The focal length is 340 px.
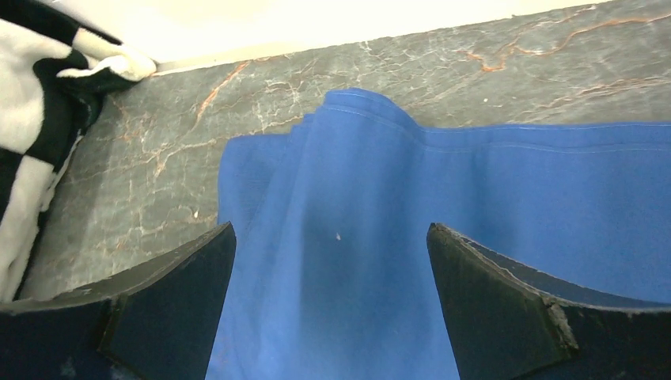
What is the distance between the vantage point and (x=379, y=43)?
269 millimetres

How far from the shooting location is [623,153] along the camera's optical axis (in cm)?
18.2

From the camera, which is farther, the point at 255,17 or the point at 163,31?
the point at 163,31

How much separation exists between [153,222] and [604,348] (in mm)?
329

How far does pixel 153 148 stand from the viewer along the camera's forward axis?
1.115ft

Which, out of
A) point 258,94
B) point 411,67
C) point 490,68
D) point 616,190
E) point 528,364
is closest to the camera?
point 528,364

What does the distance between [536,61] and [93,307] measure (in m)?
0.254

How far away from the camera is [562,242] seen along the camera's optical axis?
0.182 meters

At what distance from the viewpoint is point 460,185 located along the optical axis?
0.210 m

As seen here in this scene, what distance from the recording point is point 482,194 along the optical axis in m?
0.204

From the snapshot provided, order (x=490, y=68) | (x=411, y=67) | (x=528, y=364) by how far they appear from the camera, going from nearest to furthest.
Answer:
(x=528, y=364), (x=490, y=68), (x=411, y=67)

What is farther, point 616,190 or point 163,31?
point 163,31

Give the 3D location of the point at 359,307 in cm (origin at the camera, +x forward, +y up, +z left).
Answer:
(18.4, -6.2, -1.4)

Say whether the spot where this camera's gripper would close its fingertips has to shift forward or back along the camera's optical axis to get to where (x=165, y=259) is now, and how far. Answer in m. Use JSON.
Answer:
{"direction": "back", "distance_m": 0.048}

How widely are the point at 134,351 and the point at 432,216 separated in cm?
16.8

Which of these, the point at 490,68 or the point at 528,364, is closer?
the point at 528,364

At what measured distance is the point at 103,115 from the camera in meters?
0.392

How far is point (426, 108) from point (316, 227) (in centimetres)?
11.7

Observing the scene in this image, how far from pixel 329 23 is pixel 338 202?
0.180 meters

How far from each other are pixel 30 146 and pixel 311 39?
0.944 ft

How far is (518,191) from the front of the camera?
0.646 ft

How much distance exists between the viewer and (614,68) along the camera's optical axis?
19.7cm

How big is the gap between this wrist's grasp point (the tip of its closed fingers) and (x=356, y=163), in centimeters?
5.6

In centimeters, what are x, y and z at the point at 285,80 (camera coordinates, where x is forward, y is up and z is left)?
(29.7, 9.6, 4.2)

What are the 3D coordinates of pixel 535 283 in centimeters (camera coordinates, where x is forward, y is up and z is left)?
(8.2, -2.2, -4.9)

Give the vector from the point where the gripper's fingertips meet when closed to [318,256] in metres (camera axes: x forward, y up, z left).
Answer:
(0.036, -0.019, 0.007)

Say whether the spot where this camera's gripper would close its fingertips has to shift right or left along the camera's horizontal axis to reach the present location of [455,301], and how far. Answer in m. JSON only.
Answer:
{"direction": "right", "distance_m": 0.043}
